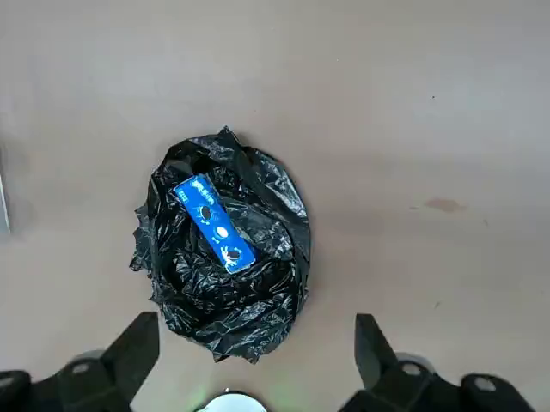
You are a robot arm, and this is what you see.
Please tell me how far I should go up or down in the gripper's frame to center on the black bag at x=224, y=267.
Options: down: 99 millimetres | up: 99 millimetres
down: 99 millimetres
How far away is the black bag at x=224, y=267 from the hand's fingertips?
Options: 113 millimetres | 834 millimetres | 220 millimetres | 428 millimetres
428 millimetres
